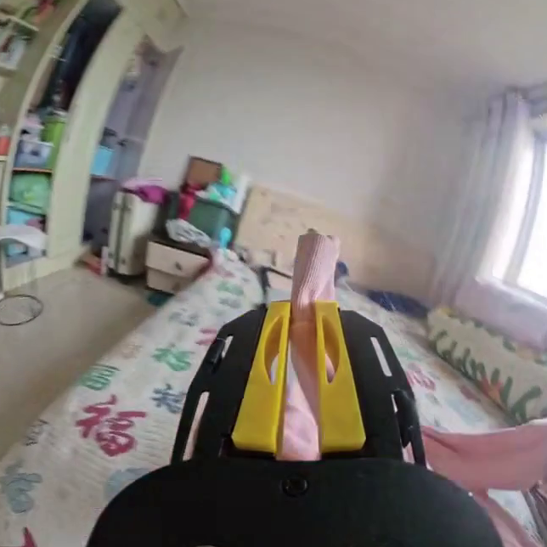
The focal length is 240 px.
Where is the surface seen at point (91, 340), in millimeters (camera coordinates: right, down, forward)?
(-1127, 369, 1191)

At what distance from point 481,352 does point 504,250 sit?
128.5 cm

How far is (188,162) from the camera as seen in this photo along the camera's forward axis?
216.2 centimetres

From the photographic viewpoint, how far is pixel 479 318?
3.622 feet

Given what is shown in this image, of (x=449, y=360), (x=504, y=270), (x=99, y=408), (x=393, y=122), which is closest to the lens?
(x=99, y=408)

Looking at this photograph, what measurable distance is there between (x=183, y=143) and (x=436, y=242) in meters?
2.907

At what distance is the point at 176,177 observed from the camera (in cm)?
218.8

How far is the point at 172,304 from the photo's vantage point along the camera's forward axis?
3.026ft

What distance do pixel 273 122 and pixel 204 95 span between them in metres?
0.787

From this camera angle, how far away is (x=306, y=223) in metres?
2.309

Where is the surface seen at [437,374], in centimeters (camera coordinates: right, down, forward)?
(79.0, 48.0, 91.3)

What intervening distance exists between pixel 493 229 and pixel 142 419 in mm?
2502

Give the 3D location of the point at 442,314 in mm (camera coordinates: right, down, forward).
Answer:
(1154, 263, 1347)

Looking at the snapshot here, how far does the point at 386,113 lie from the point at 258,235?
1916 mm

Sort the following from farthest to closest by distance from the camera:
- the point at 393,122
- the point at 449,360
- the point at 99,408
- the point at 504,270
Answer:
the point at 393,122
the point at 504,270
the point at 449,360
the point at 99,408

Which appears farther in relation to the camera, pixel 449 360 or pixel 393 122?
pixel 393 122

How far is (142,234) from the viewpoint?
200.9cm

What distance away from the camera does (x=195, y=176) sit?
7.065 feet

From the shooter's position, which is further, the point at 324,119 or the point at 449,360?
the point at 324,119

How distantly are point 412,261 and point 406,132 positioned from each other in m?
1.451

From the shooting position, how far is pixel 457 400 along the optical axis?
0.707 meters

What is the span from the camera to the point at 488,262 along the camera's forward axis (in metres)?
1.507
